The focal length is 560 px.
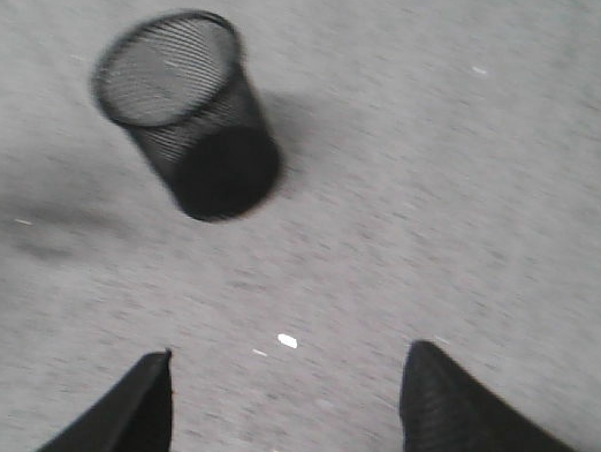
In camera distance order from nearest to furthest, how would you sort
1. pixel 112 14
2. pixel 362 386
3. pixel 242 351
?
pixel 362 386, pixel 242 351, pixel 112 14

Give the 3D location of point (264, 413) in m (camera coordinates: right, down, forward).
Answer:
(-0.019, 0.097, 0.292)

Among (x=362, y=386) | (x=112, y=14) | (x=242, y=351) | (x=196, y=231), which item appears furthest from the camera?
(x=112, y=14)

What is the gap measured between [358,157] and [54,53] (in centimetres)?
32.4

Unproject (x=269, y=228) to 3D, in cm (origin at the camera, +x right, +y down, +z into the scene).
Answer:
(-1.9, 0.2, 35.6)

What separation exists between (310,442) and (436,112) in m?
0.225

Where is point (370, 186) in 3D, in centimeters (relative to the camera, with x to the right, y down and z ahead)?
(4.4, -2.5, 35.8)

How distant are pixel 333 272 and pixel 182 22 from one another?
0.558 ft

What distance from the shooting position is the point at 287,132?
1.313 feet

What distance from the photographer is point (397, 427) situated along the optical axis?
0.273m

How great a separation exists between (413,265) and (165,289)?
15.2 centimetres

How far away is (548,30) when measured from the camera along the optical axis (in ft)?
1.302

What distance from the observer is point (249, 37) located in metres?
0.469

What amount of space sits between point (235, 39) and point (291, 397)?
0.194 m

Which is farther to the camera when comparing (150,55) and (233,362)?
(150,55)

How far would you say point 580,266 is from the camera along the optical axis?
0.978 ft

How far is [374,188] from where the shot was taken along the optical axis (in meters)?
0.356

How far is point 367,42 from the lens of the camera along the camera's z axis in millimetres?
434

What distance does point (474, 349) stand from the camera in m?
0.286

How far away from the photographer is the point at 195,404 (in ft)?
0.995

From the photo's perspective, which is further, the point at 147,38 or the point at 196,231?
the point at 196,231

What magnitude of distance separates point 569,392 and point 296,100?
0.260 metres

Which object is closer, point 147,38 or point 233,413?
point 233,413
